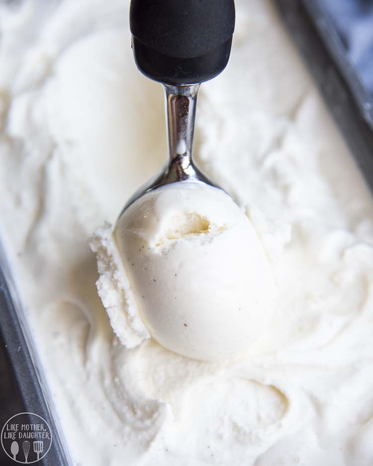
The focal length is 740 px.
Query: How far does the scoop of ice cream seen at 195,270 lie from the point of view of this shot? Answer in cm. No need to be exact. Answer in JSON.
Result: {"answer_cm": 25}
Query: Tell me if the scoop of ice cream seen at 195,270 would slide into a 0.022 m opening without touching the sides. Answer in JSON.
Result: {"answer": false}
